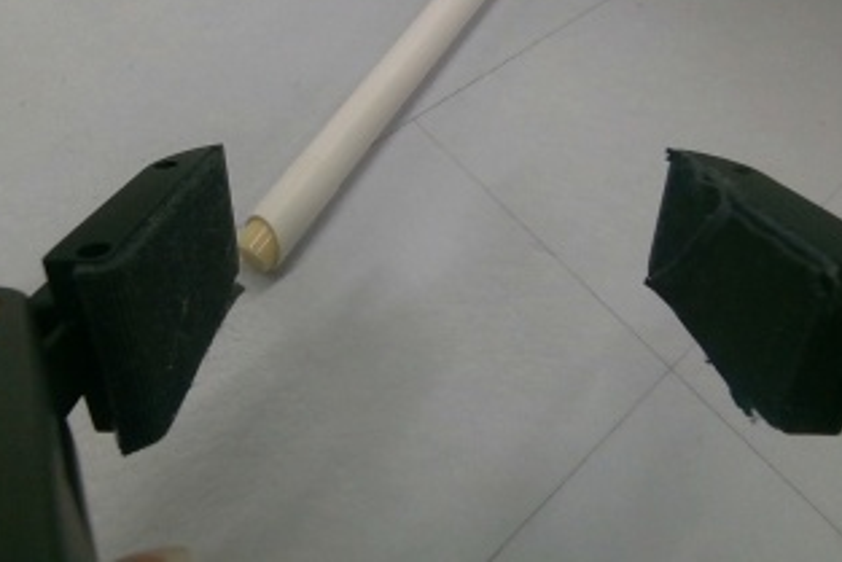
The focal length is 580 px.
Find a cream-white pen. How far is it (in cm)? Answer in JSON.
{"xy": [375, 106], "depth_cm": 15.5}
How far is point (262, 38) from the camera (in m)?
0.177
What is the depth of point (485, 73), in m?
0.175
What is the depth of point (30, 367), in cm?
6.1
